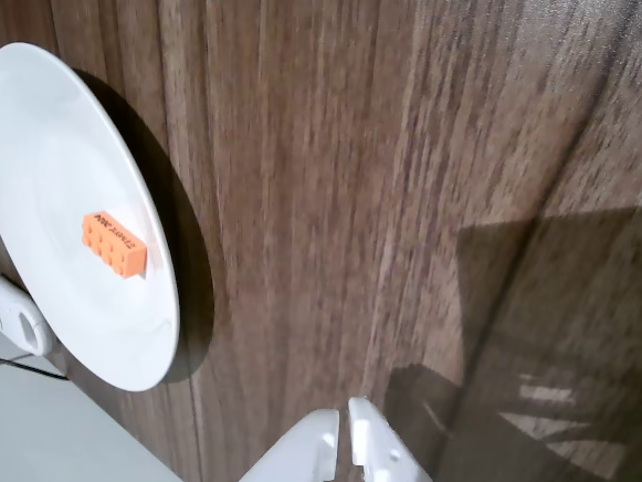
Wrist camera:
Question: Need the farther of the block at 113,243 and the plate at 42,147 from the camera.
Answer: the plate

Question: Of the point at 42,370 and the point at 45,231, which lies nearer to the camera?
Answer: the point at 45,231

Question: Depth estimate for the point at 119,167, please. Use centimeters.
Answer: about 16.8 cm

